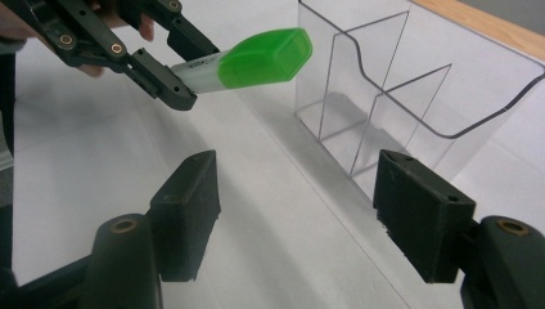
The physical width of the bright green cap comes out to 0.8 inches.
A string stretched from the organizer seen at (411, 90) to the bright green cap seen at (268, 58) would measure 3.9 inches.
Between the bright green cap and the organizer, the one closer to the camera is the bright green cap.
